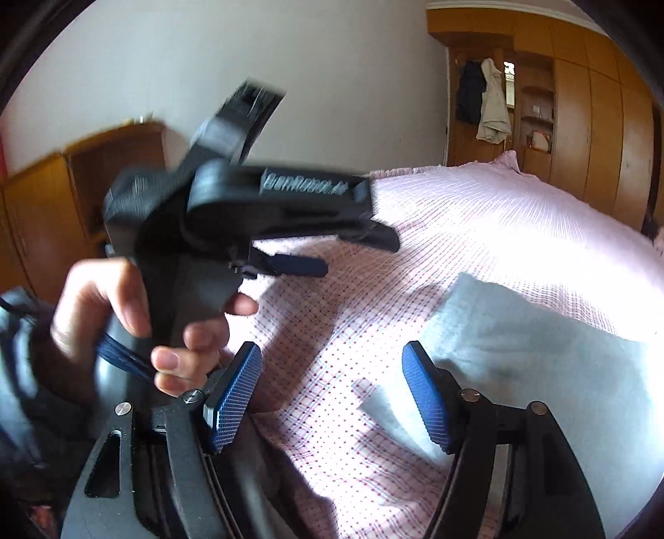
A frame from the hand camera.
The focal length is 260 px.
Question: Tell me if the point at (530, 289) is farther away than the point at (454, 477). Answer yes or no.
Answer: Yes

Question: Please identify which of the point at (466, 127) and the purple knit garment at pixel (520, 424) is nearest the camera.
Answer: No purple knit garment in view

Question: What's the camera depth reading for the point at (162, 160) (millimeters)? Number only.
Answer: 938

